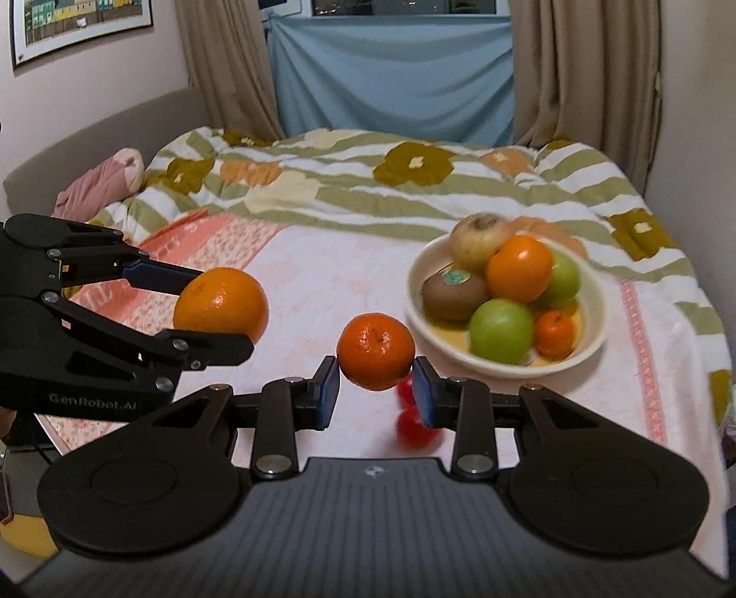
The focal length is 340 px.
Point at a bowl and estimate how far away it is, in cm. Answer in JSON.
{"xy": [433, 258], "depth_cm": 35.2}
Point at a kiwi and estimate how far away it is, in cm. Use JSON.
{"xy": [453, 293], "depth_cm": 28.2}
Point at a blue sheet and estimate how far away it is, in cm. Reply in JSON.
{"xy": [433, 75], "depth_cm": 129.0}
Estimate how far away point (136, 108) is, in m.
1.046
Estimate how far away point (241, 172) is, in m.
1.085
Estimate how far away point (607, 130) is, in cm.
102.4
